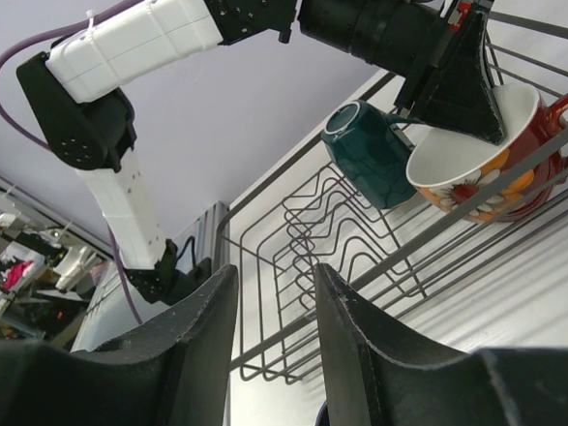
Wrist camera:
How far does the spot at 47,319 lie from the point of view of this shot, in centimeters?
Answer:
Roughly 260.4cm.
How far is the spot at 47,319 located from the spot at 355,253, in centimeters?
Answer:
Roughly 283.7cm.
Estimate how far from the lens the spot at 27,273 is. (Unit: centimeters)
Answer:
Roughly 253.3cm.
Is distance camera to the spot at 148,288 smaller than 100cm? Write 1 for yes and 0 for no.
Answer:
1
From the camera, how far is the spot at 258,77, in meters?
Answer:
Roughly 0.792m.
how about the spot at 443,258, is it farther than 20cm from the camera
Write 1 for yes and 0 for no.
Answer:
1
